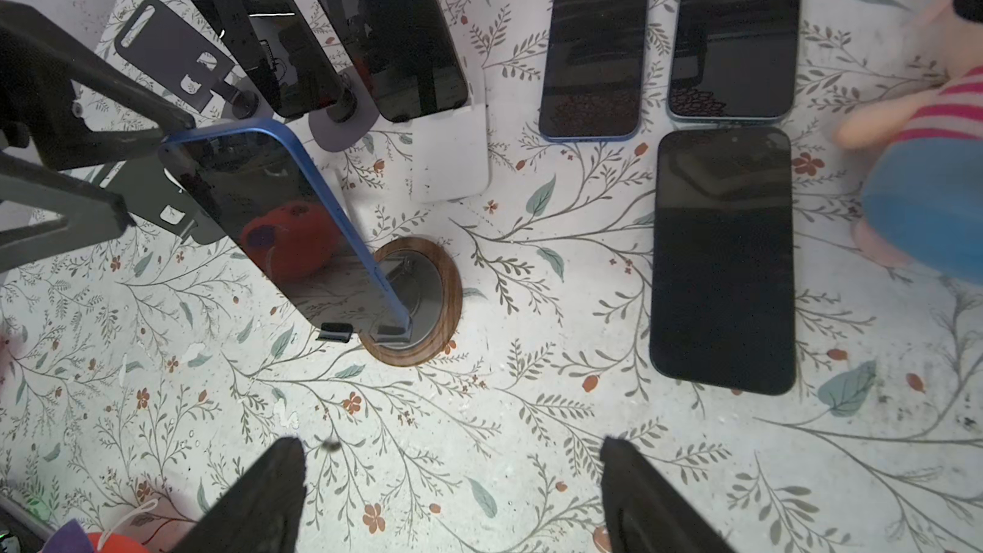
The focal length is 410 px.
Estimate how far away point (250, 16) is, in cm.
29.5
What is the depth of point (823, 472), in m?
0.210
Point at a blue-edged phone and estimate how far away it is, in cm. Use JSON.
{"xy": [243, 166], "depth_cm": 17.3}
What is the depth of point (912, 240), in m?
0.192
